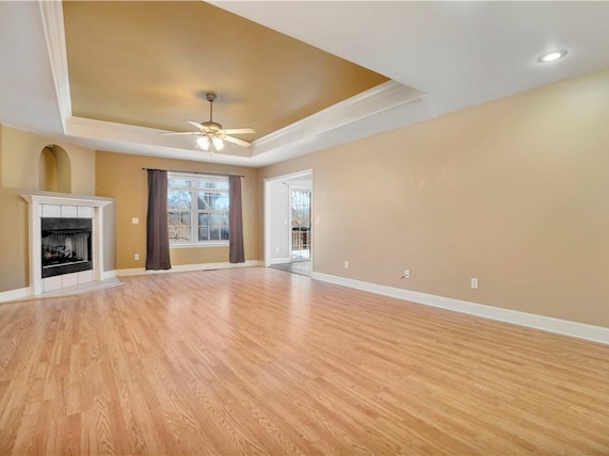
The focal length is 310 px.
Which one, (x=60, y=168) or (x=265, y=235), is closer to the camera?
(x=60, y=168)

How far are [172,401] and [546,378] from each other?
269cm

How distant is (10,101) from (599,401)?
252 inches

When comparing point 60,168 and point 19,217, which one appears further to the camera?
point 60,168

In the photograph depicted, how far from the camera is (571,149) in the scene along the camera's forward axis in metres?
3.29

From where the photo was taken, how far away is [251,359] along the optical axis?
2.68 m

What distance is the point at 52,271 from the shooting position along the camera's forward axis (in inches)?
207

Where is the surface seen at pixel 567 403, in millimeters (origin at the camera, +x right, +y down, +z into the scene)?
(1706, 1137, 2062)

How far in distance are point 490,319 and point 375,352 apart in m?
1.89

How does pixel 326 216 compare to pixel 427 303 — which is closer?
pixel 427 303

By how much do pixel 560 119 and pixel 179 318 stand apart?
4.82 m

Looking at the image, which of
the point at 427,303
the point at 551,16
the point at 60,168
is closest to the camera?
the point at 551,16

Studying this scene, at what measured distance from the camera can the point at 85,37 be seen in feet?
9.87

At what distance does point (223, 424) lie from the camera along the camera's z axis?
5.93 ft

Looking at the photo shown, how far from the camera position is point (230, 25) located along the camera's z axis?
9.29 ft

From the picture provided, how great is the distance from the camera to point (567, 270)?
131 inches

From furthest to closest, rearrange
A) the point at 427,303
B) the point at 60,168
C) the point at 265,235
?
1. the point at 265,235
2. the point at 60,168
3. the point at 427,303

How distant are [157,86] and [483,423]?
15.7 feet

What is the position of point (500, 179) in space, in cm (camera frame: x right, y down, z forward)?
(235, -58, 380)

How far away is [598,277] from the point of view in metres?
3.13

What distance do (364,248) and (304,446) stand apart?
13.6ft

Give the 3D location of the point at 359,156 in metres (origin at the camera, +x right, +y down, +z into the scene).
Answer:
(0.99, -1.28, 5.63)

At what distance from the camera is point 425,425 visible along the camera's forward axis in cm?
182
